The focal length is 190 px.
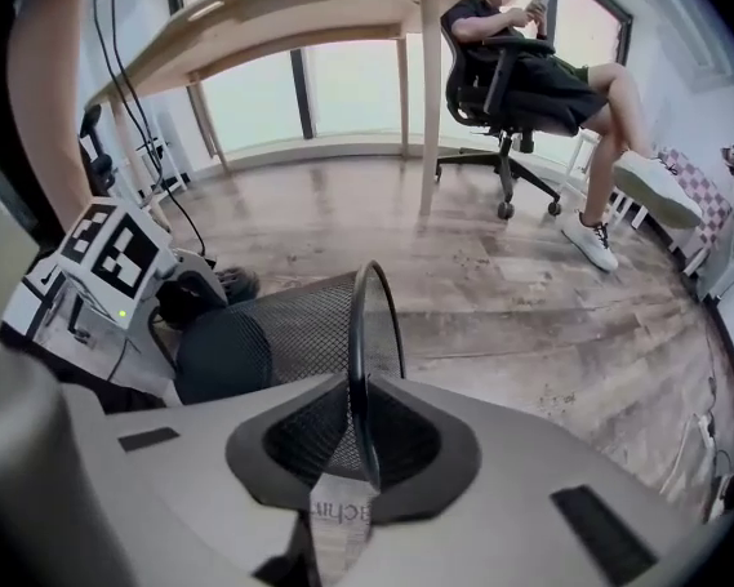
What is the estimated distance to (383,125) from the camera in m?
1.150

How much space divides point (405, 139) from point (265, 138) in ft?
3.671

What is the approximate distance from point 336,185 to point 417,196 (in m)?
0.376

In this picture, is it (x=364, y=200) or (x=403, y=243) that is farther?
(x=364, y=200)

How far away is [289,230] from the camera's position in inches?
24.67

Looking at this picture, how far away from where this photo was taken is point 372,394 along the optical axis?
0.099 meters

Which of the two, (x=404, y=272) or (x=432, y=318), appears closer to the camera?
(x=432, y=318)

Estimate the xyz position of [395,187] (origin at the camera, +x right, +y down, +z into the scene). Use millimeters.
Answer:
(129, -469, 794)

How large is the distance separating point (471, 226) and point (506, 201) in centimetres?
21.5

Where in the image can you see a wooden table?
(321, 10)

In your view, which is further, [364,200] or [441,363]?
[364,200]

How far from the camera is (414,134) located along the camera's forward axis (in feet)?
3.699

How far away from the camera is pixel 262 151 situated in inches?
42.32

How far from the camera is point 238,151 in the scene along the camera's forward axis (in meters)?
1.180

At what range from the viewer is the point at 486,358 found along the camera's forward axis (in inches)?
14.44

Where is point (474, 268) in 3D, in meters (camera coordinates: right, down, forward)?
(0.302, -0.067, 0.510)

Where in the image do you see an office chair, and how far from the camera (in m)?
(506,165), 0.676 m

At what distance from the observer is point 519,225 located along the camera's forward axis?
0.645 meters

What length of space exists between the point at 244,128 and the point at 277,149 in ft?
1.604
